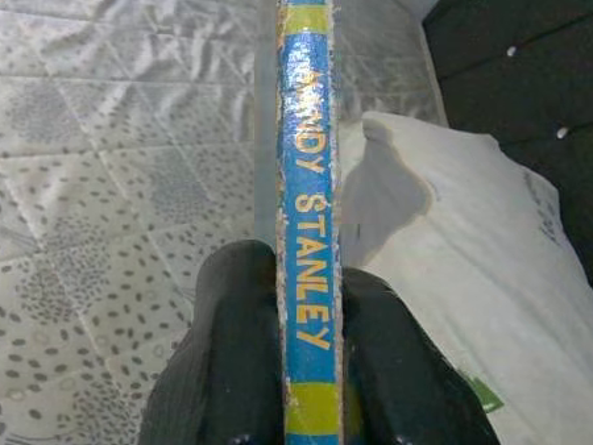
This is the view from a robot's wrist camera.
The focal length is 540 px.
How far from the camera would you say the surface at <103, 258> is? No need to be exact. Answer in a sentence.
From the viewpoint of this photo, the surface at <103, 258> is 45 cm away.
How far from the camera would you say the surface at <293, 291> is? No need to be exact. Answer in a sentence.
From the viewpoint of this photo, the surface at <293, 291> is 7 cm away.
How far from the camera would you say the surface at <150, 184> is? No need to be exact. Answer in a sentence.
From the viewpoint of this photo, the surface at <150, 184> is 54 cm away.
How far from the camera would you say the surface at <57, 108> is? No need to be exact. Answer in a sentence.
From the viewpoint of this photo, the surface at <57, 108> is 52 cm away.
How far from the camera would you say the surface at <508, 274> is? No need to be exact. Answer in a sentence.
From the viewpoint of this photo, the surface at <508, 274> is 50 cm away.
How far from the camera would you say the surface at <58, 20> is? No need to be exact. Answer in a sentence.
From the viewpoint of this photo, the surface at <58, 20> is 61 cm away.
Checking: how far is the surface at <565, 357> from my camera right now? No need to be exact. Answer in a sentence.
The distance from the camera to the surface at <565, 357> is 46 cm.
